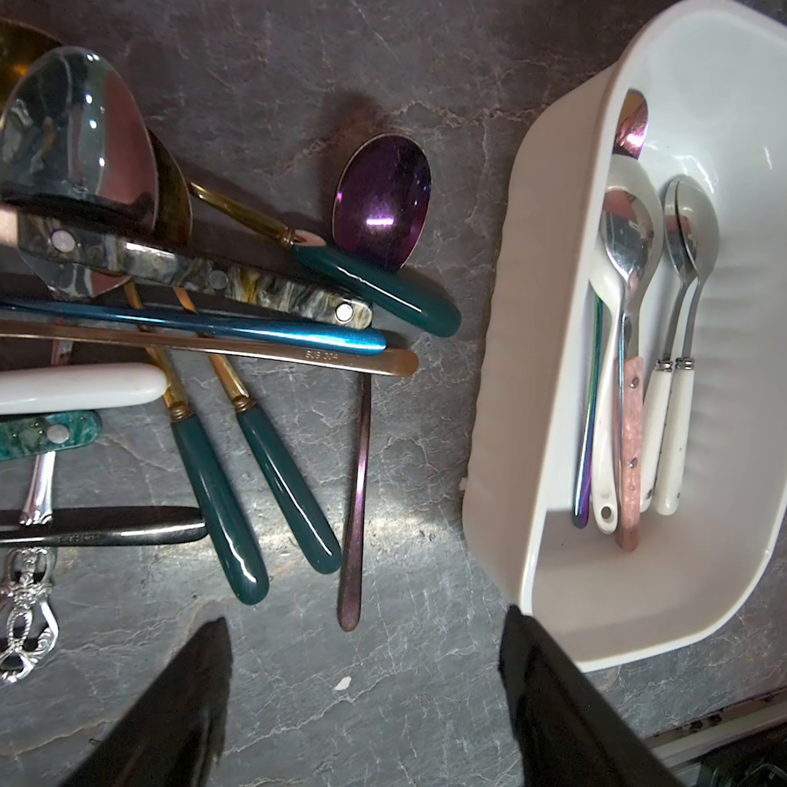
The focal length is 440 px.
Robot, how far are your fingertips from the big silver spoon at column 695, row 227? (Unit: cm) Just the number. 26.3
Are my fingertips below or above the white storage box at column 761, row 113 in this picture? below
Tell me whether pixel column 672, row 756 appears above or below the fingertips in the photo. below
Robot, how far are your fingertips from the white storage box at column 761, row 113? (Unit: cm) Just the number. 27.4
